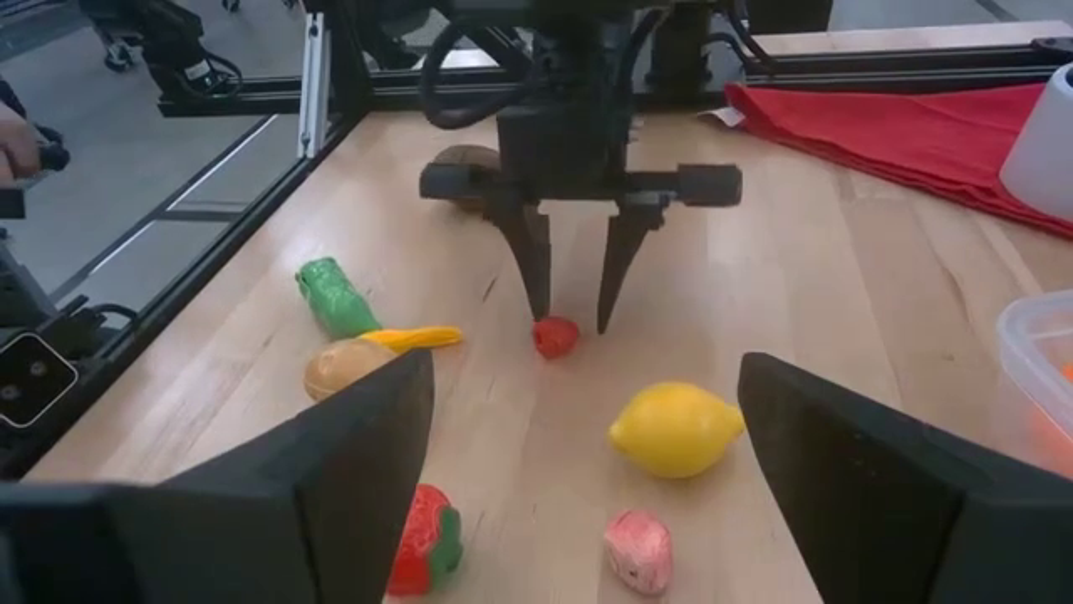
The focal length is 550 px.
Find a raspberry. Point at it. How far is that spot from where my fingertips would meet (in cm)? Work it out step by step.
Where the fingertips would meet: at (588, 390), depth: about 10.9 cm
Raspberry: at (557, 338), depth: about 31.8 cm
Forward = object depth - fingertip depth = 31.8 - 10.9 = 20.9 cm
Right of the fingertips: about 0.2 cm
Down from the fingertips: about 0.5 cm
Total distance = sqrt(forward^2 + right^2 + down^2) = sqrt(20.9^2 + 0.2^2 + 0.5^2) = 20.9 cm
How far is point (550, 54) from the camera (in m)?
0.278
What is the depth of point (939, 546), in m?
0.061
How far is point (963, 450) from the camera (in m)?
0.067
